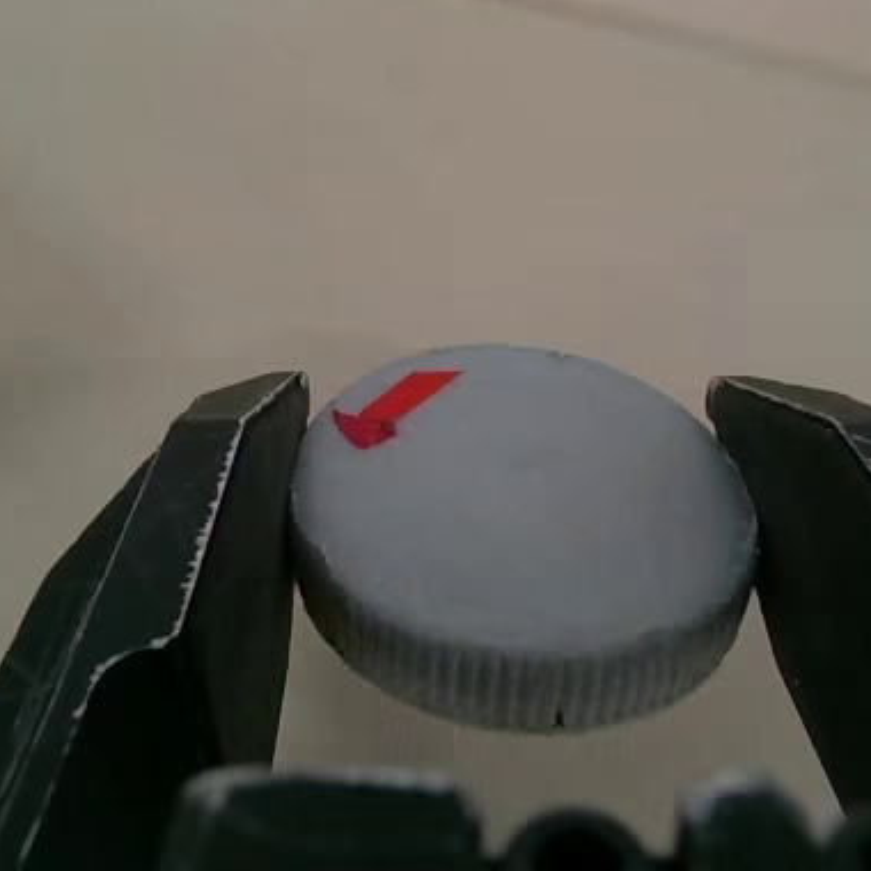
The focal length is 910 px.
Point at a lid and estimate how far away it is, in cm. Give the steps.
Position in the image: (519, 528)
Edge pixels: (292, 519), (755, 561)
Size in the image = √((755 − 292)² + (561 − 519)²) = 465 px
Real size ≈ 4.3 cm
Depth = focal length × real size ÷ size in the image = 910 × 4.3 ÷ 465 = 8.4 cm
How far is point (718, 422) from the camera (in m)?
0.100
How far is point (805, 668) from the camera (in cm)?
7.8
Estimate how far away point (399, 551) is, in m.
0.080
